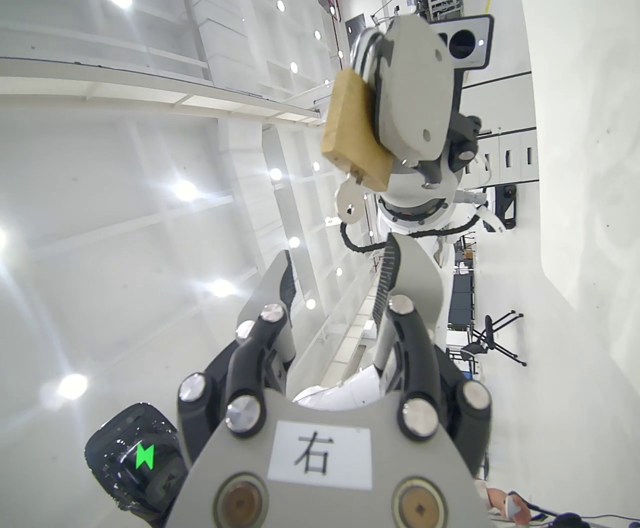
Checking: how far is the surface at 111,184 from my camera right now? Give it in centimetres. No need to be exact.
Depth: 227cm.
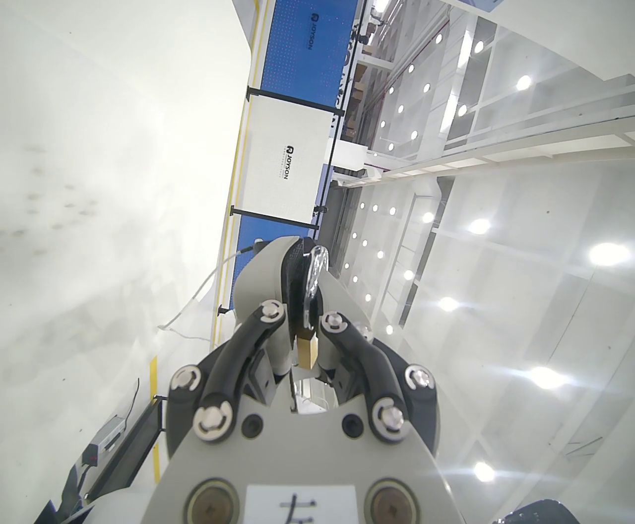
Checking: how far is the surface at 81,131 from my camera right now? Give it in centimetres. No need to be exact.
Depth: 16cm.
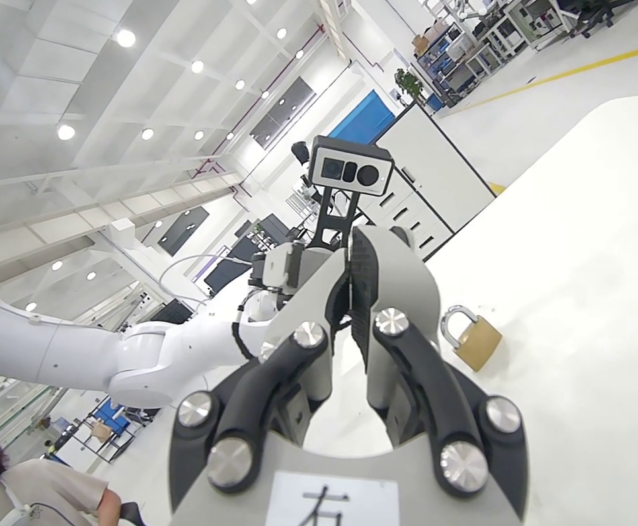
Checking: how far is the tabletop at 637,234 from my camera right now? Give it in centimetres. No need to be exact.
Depth: 24cm.
